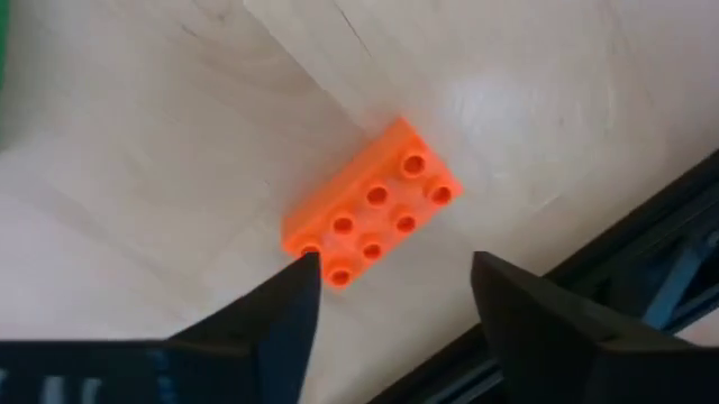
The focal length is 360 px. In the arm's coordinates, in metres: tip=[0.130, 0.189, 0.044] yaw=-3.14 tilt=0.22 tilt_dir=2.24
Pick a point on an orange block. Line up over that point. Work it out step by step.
Orange block: at (371, 217)
Going straight down, the gripper lands at: (376, 206)
Gap right in the image ≈ -0.002 m
Gap up in the image ≈ -0.006 m
Image right, in the arm's axes = (cos(yaw), sin(yaw)) = (cos(-3.14), sin(-3.14)) = (-1.000, -0.002)
Image up, in the arm's axes = (-sin(yaw), cos(yaw)) = (0.002, -1.000)
Move = gap right × image right + gap up × image up = -0.002 × (-1.000, -0.002) + (-0.006) × (0.002, -1.000) = (0.002, 0.006) m
Goal = tip + move = (0.130, 0.189) + (0.002, 0.006) = (0.132, 0.195) m
Length of the move = √(0.002² + 0.006²) = 0.006 m
Lined up to begin with (within 0.02 m)? 0.006 < 0.02, so yes
